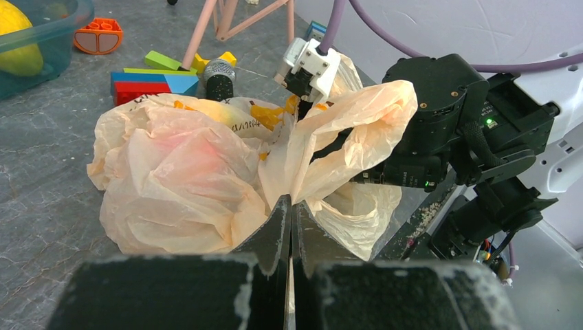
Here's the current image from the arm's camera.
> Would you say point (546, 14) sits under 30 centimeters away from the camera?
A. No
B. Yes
A. No
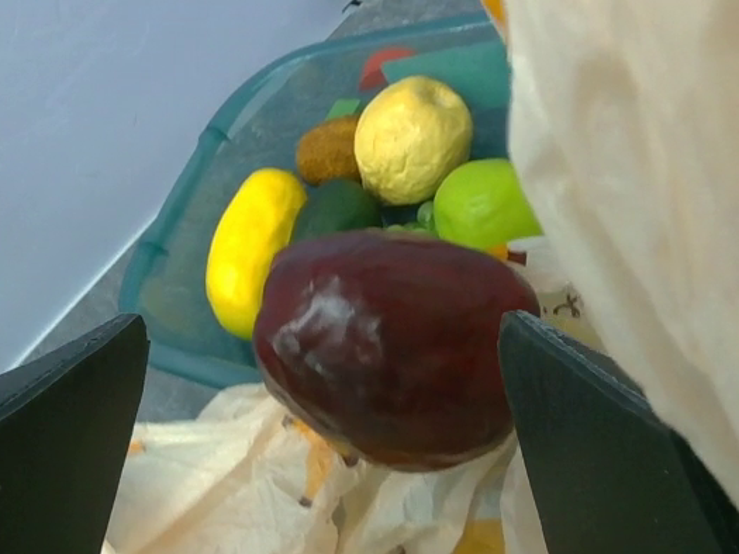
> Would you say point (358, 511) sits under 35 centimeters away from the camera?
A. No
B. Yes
B. Yes
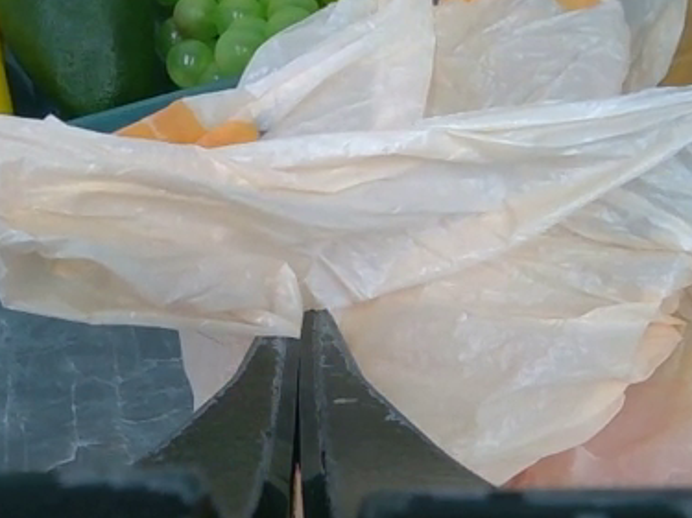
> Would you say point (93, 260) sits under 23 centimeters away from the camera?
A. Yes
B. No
A. Yes
